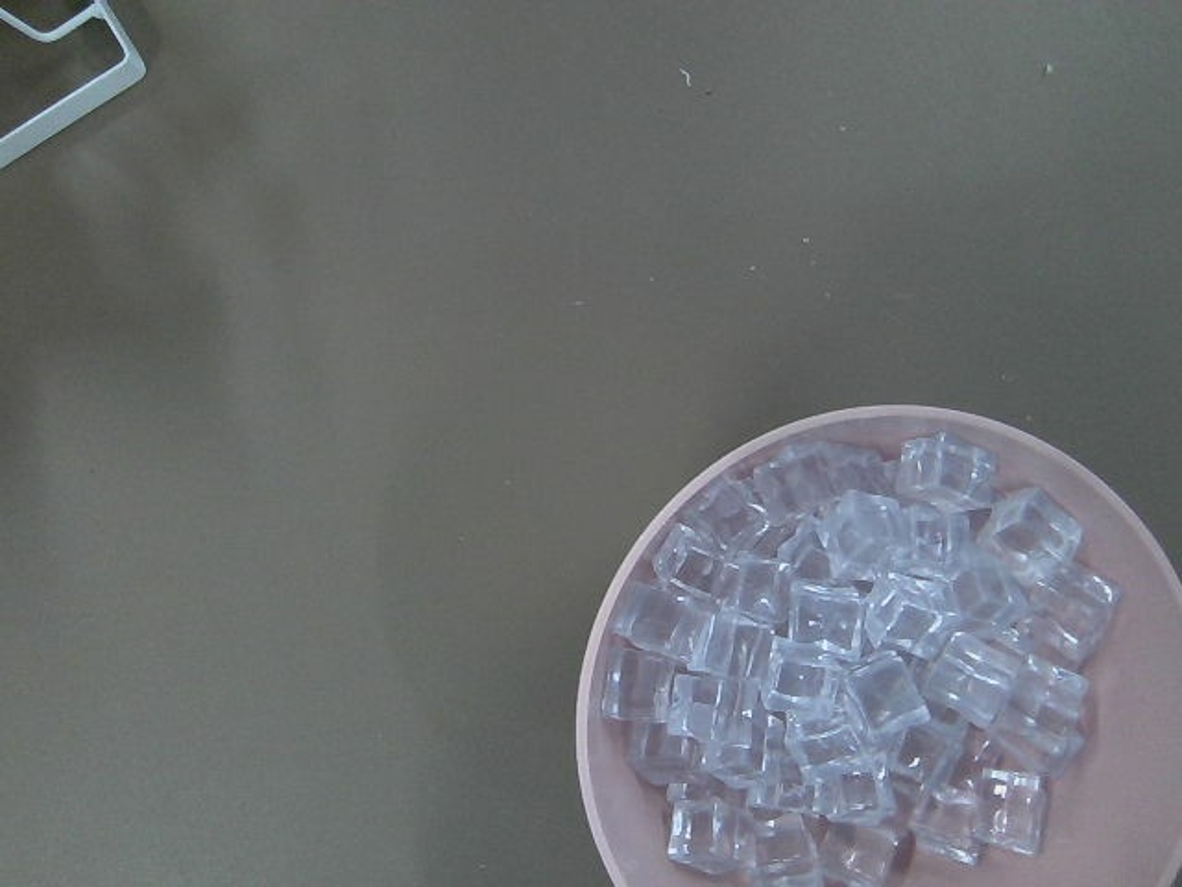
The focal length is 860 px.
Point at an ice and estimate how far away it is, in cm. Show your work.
Location: (1027, 531)
Endpoints: (996, 504), (1063, 563)
Apparent size = sqrt((1063 - 996)^2 + (563 - 504)^2) = 89 px
Physical size: about 3.0 cm
Depth = focal length * physical size / apparent size = 860 * 3.0 / 89 = 29.0 cm
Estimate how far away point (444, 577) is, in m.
0.358
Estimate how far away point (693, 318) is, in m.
0.360
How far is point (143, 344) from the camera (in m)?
0.355
